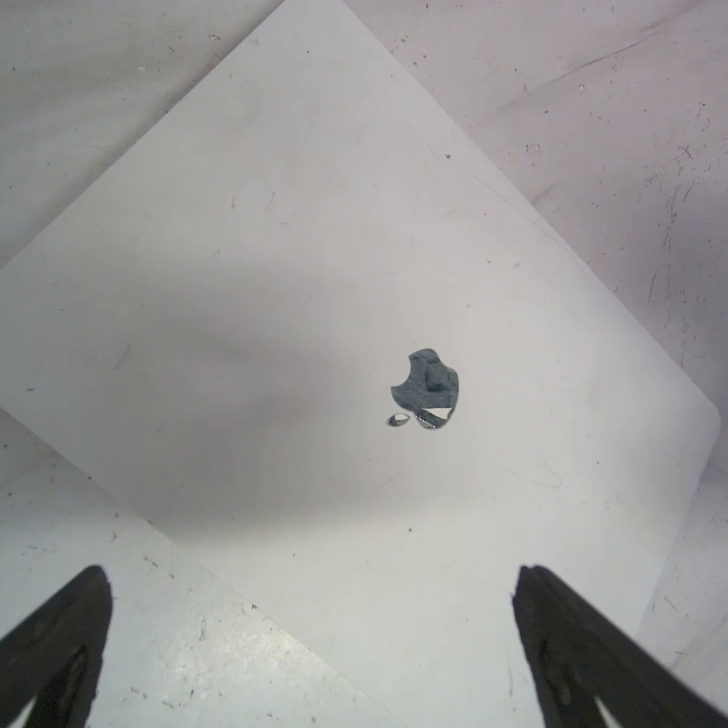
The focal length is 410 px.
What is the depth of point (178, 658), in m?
0.15
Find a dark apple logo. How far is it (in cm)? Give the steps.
Pixel: (424, 395)
Opposite edges: (409, 372), (454, 410)
Size in pixels = √((454 − 409)² + (410 − 372)²) = 59 px
True size ≈ 2.6 cm
Depth = focal length × true size ÷ size in pixels = 410 × 2.6 ÷ 59 = 18.1 cm
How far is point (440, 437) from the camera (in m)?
0.18
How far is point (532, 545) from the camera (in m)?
0.18
